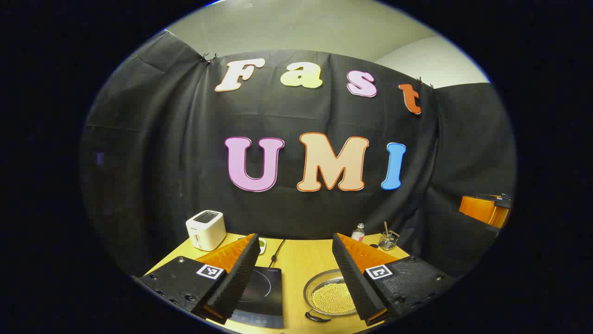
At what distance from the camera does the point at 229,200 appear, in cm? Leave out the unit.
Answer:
70.0
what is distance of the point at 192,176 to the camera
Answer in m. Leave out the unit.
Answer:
0.680
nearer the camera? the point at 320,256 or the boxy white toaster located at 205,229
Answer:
boxy white toaster located at 205,229
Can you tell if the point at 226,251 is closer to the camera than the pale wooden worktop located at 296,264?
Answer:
Yes.
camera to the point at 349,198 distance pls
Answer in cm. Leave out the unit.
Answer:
70.8
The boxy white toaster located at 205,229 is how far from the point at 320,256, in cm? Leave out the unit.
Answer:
52.9
